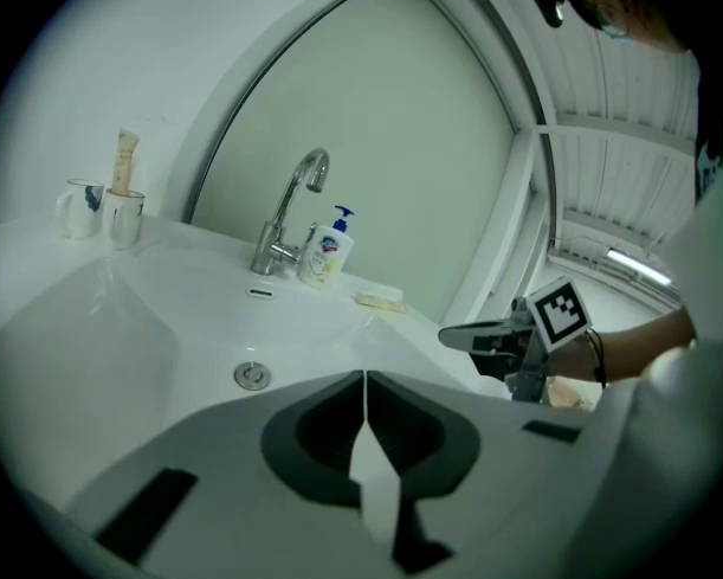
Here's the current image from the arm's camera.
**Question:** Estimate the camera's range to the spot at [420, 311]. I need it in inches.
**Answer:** 44.2 in

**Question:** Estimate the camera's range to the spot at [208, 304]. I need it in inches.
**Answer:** 10.4 in

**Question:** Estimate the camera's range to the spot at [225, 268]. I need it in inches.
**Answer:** 11.8 in

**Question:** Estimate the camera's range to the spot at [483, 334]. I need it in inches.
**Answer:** 7.8 in

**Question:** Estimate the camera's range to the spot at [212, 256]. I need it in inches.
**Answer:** 12.0 in

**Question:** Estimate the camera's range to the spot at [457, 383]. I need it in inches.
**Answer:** 11.6 in

